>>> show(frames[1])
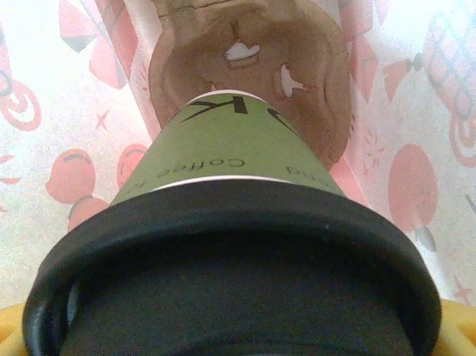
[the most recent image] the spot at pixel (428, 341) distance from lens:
0.06 meters.
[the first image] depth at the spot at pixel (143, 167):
0.08 meters.
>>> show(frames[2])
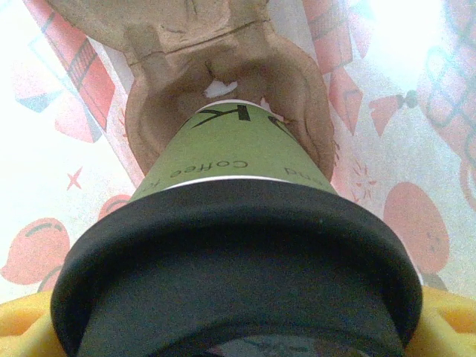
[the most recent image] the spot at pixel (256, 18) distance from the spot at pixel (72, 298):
0.13 meters.
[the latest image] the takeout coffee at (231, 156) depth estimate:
0.07 meters.
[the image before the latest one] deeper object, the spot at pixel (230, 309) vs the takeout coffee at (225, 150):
The takeout coffee at (225, 150).
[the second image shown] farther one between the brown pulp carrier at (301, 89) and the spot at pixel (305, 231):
The brown pulp carrier at (301, 89).
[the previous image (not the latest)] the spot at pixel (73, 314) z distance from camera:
0.06 meters.
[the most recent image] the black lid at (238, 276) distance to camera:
0.05 meters.
